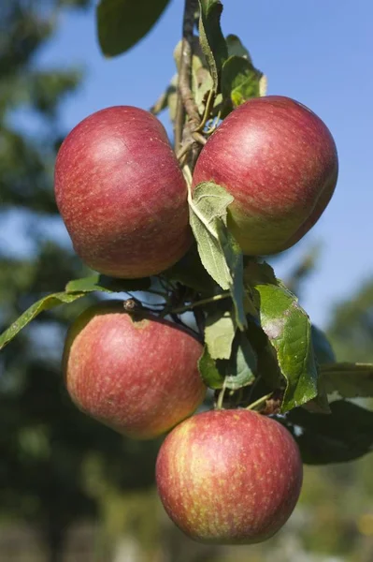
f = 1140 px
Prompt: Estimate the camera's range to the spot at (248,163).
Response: Its depth is about 51.2 centimeters.

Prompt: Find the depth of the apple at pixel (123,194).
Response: It's roughly 51.7 centimeters from the lens.

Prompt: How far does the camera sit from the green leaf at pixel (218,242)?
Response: 49.3 centimeters.

